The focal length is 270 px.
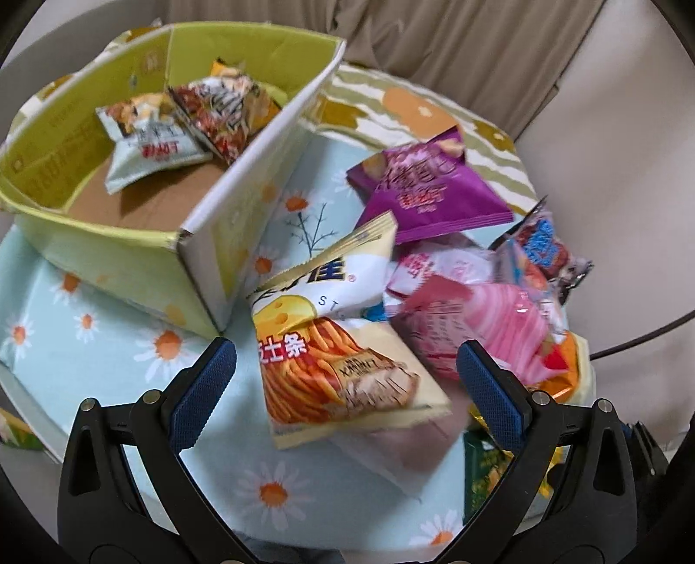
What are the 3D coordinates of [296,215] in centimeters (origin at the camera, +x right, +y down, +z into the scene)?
(-4.6, -4.5, 24.0)

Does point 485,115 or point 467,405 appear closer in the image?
point 467,405

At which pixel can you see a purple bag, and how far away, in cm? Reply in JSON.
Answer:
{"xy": [425, 191], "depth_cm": 20.1}

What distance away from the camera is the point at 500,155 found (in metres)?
0.81

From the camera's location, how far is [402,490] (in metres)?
0.14

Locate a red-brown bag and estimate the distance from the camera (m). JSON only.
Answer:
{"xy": [221, 113], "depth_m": 0.209}

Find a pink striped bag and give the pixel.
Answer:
(491,321)

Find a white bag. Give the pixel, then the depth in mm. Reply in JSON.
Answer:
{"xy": [147, 152], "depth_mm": 176}

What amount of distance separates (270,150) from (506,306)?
14.0 cm

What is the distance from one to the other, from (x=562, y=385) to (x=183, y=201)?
38.4cm

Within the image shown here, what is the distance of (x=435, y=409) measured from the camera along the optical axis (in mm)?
102

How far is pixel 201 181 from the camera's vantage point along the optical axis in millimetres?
228

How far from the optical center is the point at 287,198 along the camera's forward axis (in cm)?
24.7

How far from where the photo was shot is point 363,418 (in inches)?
4.24

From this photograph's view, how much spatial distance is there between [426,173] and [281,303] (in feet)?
0.48

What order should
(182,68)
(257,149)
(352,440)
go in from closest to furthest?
(257,149) < (352,440) < (182,68)

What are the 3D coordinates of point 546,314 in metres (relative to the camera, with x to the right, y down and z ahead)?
(0.146, 0.036, 0.154)

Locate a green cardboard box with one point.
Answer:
(108,243)

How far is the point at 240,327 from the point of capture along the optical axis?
0.18 meters

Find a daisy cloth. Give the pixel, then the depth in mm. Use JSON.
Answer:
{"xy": [278, 490], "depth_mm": 126}

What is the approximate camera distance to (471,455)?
0.16 m

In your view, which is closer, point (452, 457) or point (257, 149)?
point (257, 149)

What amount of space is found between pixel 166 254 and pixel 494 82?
4.826ft
